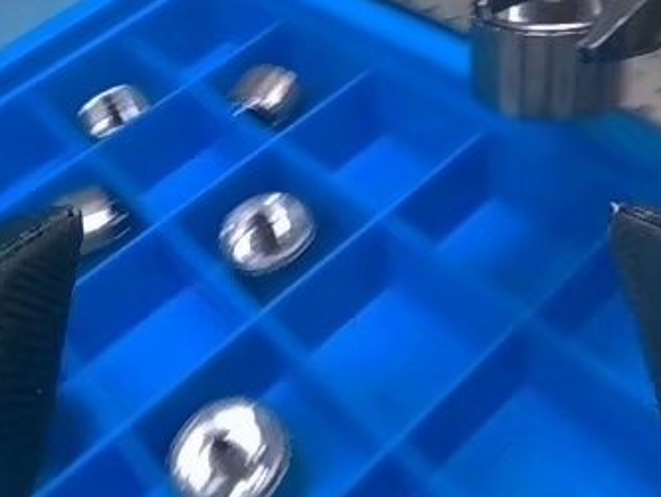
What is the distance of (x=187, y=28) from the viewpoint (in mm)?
352

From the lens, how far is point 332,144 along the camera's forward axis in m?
0.301

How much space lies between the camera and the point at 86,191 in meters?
0.291

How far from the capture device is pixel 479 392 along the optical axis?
0.747 ft

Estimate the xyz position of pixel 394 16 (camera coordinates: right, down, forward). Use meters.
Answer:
(0.024, -0.088, 0.293)

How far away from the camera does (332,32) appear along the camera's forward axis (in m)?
0.305

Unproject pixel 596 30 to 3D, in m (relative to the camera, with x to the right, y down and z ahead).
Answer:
(0.054, -0.044, 0.159)

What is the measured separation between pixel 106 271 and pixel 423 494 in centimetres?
12.8

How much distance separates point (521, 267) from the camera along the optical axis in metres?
0.265

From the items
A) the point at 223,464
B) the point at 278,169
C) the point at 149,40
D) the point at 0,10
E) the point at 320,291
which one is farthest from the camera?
the point at 0,10

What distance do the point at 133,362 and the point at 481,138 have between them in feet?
0.465

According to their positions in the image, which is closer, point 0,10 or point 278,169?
point 278,169

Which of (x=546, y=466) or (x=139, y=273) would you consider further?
(x=139, y=273)

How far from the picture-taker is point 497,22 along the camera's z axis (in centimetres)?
16.6

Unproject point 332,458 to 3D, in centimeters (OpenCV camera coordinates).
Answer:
(0.0, 6.0, 23.2)

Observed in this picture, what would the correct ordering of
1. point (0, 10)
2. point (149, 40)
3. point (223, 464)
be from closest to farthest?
point (223, 464)
point (149, 40)
point (0, 10)

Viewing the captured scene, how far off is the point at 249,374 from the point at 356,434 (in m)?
0.038

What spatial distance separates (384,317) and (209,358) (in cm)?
6.3

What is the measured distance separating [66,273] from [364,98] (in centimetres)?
22.0

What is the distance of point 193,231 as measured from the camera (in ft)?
0.905

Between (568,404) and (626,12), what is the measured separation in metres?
0.116

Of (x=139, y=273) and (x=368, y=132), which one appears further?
(x=368, y=132)

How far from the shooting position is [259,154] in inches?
11.08
